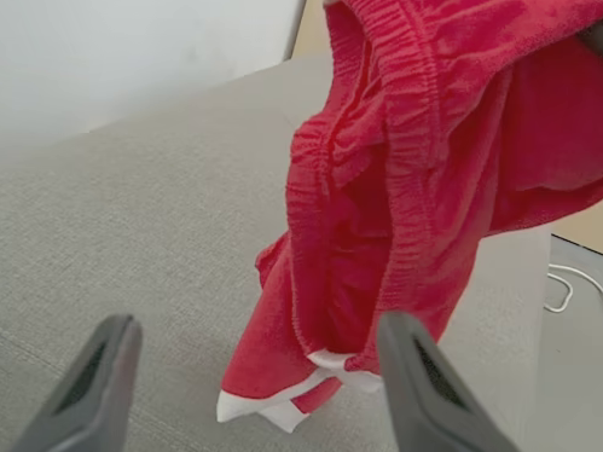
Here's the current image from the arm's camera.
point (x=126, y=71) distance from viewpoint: 41.1 in.
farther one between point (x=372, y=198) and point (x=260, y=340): Point (x=260, y=340).
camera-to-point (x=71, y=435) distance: 2.9 in.
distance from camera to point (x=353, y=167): 8.8 in.
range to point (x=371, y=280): 9.9 in.
